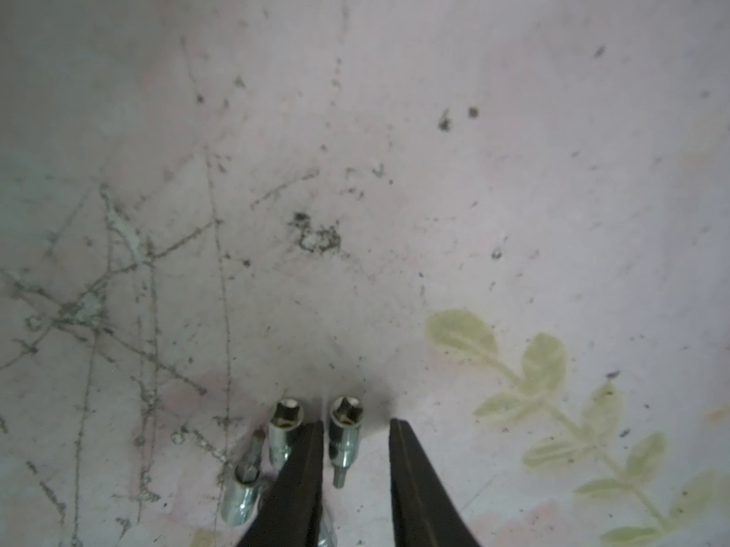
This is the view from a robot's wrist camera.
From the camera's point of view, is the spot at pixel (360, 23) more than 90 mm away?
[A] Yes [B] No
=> B
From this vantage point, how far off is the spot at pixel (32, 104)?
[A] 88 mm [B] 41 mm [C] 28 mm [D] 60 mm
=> D
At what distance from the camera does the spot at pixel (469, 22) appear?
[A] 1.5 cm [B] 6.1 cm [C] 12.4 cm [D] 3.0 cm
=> B
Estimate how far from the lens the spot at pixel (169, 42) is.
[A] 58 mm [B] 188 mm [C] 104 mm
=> A
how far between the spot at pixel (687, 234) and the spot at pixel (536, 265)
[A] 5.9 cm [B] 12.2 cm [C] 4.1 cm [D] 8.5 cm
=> C
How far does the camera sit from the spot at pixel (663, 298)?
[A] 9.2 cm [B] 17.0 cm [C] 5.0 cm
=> A
